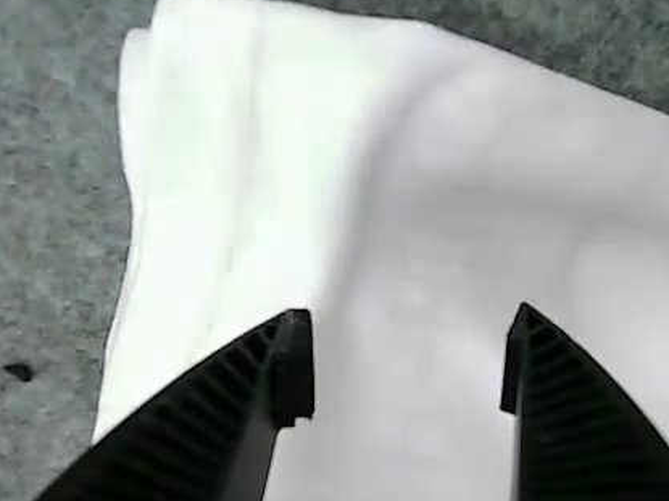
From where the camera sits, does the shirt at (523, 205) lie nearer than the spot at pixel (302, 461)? Yes.
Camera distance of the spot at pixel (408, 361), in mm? Approximately 163 millimetres.
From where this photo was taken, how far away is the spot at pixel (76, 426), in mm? Approximately 173 millimetres.
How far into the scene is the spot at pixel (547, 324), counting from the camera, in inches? Approximately 4.6 inches.
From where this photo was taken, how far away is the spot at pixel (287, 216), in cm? Approximately 15.0 centimetres.
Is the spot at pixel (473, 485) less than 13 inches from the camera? Yes.
